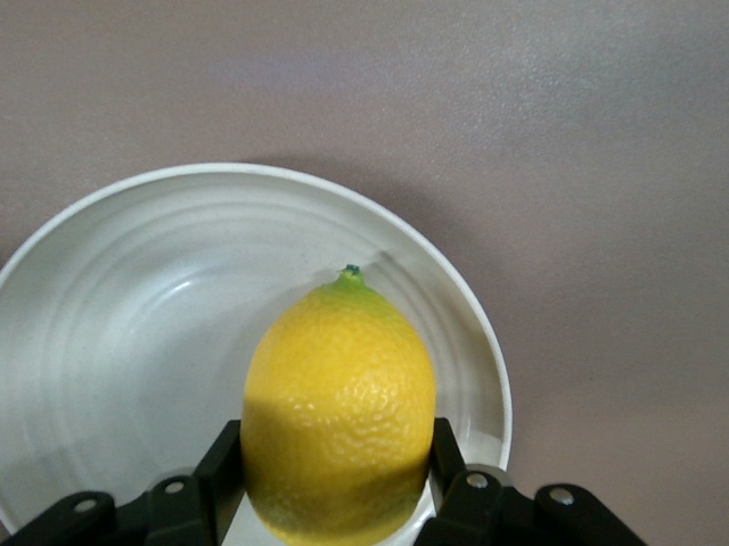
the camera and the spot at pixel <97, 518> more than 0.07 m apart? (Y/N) Y.
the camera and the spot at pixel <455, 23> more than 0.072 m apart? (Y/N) Y.
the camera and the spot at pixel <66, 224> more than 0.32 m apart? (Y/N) N.
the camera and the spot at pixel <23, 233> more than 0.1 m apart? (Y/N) Y.
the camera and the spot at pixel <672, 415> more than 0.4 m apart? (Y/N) N.
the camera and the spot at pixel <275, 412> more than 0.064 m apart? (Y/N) Y.
